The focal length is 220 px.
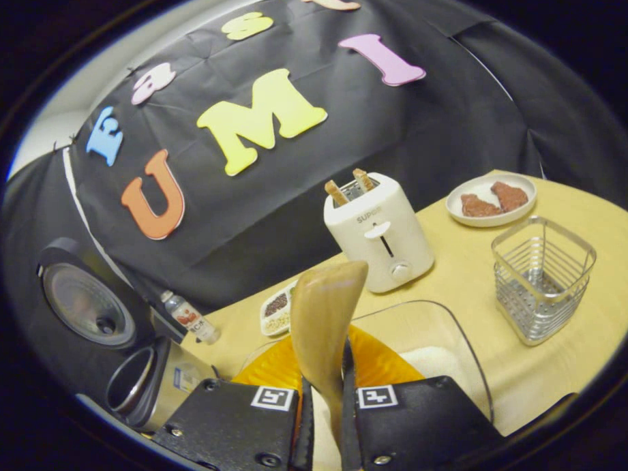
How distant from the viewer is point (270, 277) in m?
0.70

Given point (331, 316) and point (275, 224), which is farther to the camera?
point (275, 224)

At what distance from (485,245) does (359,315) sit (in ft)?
0.82

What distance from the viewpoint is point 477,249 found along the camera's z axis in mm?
285

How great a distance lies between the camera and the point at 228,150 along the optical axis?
608 millimetres

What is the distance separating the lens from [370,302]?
1.093 feet

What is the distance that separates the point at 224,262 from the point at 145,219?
1.291ft

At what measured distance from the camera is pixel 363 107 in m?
0.53

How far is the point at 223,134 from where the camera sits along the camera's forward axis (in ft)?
1.95

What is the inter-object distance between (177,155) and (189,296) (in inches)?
23.54

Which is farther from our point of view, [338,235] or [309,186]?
[309,186]

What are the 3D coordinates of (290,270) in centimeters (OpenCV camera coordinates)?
(-7.5, 12.7, 69.2)

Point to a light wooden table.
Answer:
(565, 374)

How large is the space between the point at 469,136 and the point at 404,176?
0.982 feet

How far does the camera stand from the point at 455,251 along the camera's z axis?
1.035ft

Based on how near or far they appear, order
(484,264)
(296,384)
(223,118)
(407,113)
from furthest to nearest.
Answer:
1. (223,118)
2. (407,113)
3. (484,264)
4. (296,384)

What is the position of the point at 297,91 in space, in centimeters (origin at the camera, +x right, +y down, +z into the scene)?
(-5.6, -50.5, 53.7)

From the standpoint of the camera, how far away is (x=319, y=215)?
0.64 m
